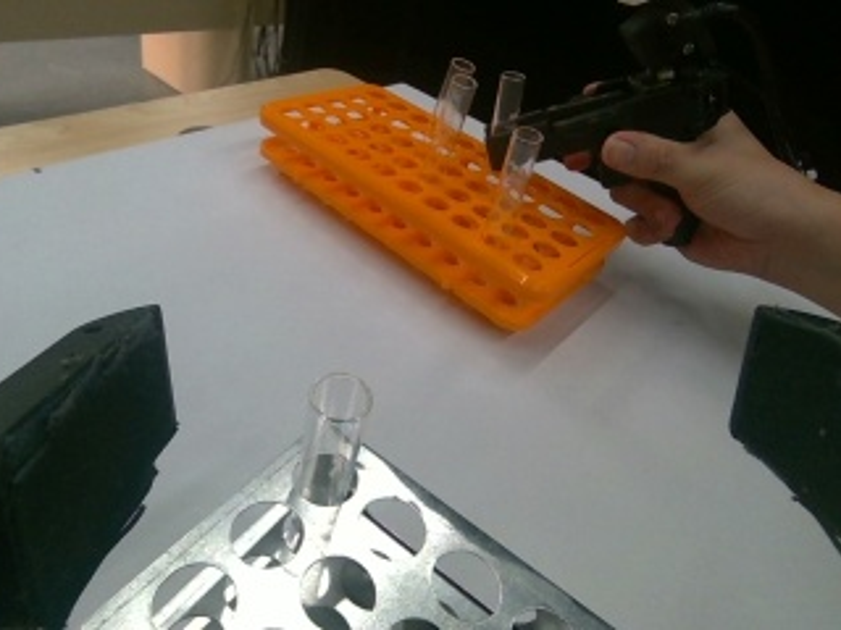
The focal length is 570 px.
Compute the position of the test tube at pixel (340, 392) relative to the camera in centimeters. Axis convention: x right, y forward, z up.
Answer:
-1.2, 14.0, -1.9
